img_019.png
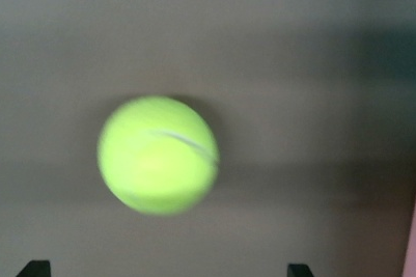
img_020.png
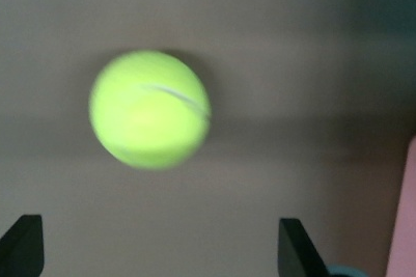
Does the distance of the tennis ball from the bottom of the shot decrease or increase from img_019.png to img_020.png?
Increase
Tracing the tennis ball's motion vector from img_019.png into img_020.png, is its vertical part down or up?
Up
